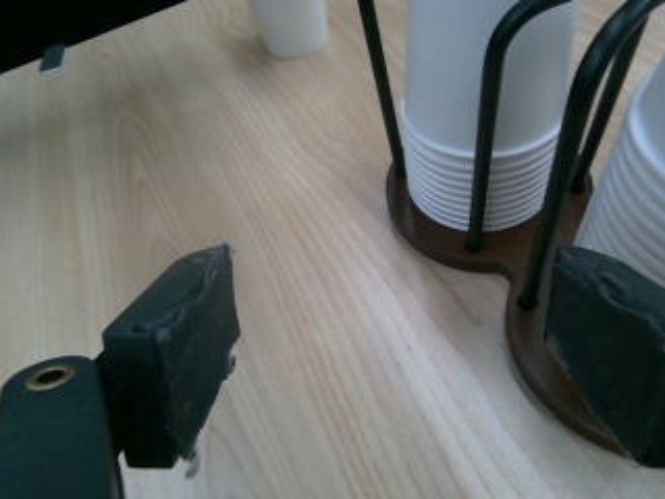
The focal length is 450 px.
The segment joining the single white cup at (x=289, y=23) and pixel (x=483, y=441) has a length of 32.8 cm.
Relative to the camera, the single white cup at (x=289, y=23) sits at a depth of 35.9 cm.
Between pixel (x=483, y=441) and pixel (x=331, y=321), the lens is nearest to pixel (x=483, y=441).
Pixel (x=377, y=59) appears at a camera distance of 19.7 cm.
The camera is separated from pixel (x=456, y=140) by 18.2 cm.
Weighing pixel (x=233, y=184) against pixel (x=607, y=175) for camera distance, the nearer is pixel (x=607, y=175).
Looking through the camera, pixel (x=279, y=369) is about 21.2 cm away.
